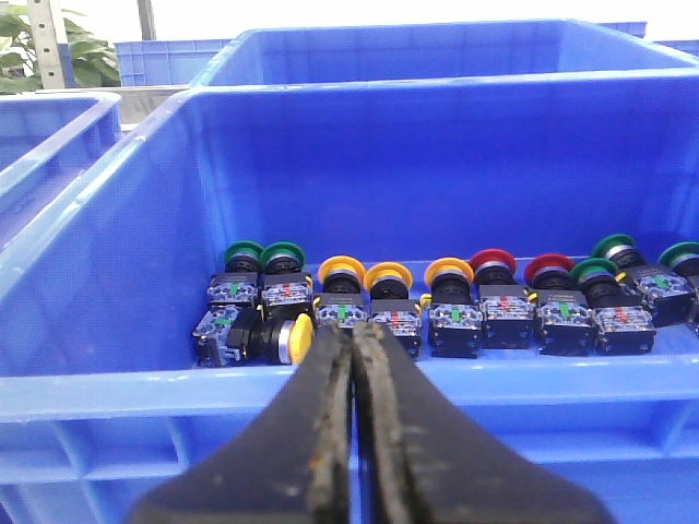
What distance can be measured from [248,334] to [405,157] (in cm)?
18.5

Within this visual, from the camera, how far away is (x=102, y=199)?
0.838ft

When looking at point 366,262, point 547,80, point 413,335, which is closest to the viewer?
point 413,335

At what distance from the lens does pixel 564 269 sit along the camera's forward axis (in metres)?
0.411

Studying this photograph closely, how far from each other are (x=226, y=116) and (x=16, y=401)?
0.303 m

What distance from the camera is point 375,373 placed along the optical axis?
0.328 ft

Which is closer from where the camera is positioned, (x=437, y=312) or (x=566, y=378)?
(x=566, y=378)

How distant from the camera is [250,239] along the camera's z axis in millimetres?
461

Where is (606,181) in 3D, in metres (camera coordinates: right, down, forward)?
(0.211, -0.046, 0.444)

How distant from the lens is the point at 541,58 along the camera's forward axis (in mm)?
708

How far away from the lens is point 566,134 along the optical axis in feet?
1.389

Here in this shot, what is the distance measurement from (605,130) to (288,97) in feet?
0.813

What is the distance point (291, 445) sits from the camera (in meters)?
0.074

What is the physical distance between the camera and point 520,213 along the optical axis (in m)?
0.456

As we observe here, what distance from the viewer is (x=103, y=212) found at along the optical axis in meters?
0.256

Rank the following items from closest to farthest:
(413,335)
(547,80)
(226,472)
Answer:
1. (226,472)
2. (413,335)
3. (547,80)

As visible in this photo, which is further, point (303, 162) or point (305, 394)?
point (303, 162)

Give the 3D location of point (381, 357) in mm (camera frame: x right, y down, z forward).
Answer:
(6, 24, 108)

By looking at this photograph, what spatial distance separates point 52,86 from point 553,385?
130.0 cm

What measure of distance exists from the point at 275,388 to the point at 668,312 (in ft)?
1.154

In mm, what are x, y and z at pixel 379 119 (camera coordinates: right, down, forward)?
(22, -91, 413)

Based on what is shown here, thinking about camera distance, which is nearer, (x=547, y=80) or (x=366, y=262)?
(x=547, y=80)

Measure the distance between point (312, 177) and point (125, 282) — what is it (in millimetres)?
196
